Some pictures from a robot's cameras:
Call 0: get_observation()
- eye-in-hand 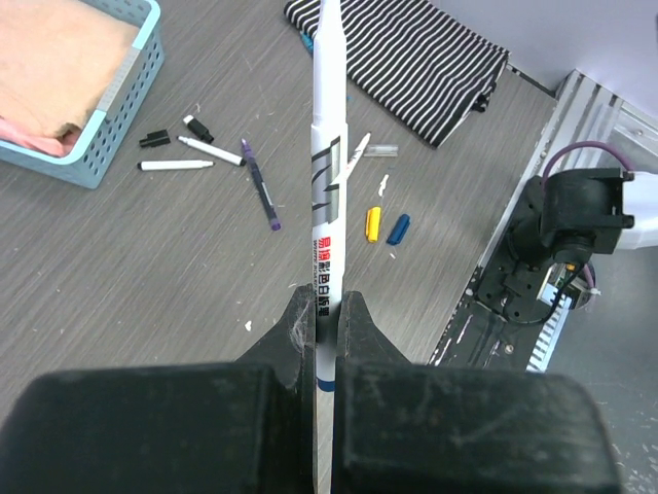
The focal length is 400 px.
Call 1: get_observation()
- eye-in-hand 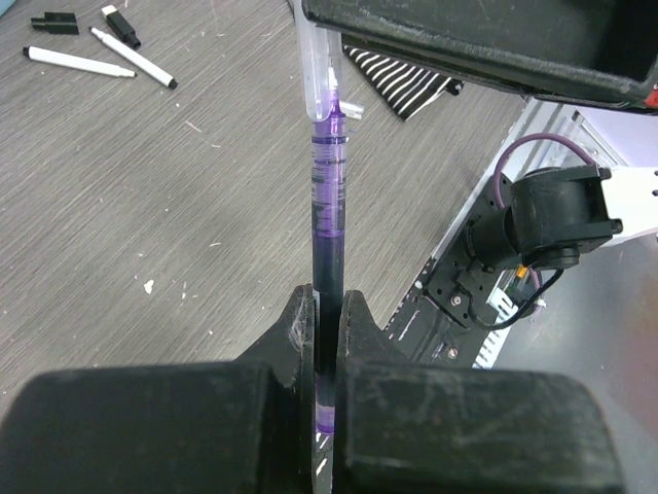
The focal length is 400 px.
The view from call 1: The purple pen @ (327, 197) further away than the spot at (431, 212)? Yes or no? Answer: no
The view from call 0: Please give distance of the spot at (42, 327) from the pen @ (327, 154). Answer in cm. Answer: Measured in 3D, the distance from the spot at (42, 327) to the pen @ (327, 154) is 41.9 cm.
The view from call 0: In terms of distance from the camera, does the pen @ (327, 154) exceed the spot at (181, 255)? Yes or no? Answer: no
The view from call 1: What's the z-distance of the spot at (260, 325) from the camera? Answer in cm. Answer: The distance from the camera to the spot at (260, 325) is 35.6 cm.
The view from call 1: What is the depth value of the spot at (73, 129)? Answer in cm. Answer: The estimated depth of the spot at (73, 129) from the camera is 33.4 cm.
